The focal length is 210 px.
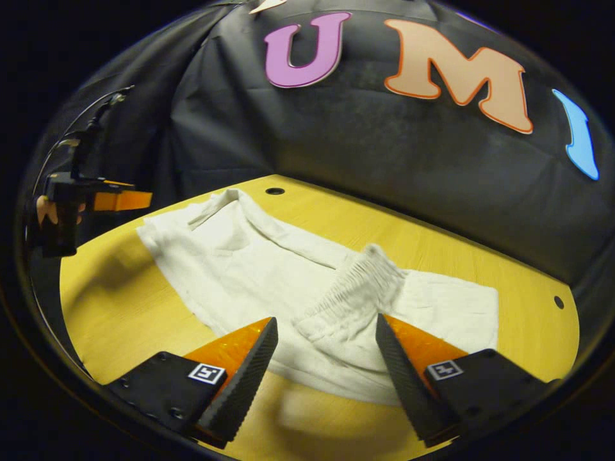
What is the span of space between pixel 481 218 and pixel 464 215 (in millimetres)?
46

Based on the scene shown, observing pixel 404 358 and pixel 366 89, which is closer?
pixel 404 358

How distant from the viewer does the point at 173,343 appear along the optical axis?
0.507 ft

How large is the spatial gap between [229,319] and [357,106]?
1.642ft

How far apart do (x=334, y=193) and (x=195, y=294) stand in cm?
42.0

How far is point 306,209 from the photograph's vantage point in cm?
43.3

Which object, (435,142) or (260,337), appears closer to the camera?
(260,337)

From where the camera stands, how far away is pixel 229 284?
0.780 ft

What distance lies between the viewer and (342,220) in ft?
1.316

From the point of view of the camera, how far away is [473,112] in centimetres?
24.1

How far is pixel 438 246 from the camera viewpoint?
345 mm

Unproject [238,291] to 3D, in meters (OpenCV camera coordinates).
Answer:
(-0.085, 0.083, 0.231)

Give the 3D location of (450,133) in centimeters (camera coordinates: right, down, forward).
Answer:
(28.8, -23.4, 30.3)

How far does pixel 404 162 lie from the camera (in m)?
0.381

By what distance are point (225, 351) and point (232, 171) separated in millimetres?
745

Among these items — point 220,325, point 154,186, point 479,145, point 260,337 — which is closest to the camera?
point 260,337

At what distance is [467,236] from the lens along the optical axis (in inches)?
15.04

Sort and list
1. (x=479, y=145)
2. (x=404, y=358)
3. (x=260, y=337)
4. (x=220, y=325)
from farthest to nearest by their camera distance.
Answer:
(x=479, y=145) → (x=220, y=325) → (x=260, y=337) → (x=404, y=358)

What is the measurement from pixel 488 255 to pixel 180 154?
49.03 inches

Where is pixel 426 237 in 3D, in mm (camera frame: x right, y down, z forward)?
(241, 16, 367)

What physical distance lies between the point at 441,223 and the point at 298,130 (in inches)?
17.63

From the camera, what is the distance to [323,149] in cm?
47.6

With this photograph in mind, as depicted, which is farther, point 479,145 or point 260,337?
point 479,145
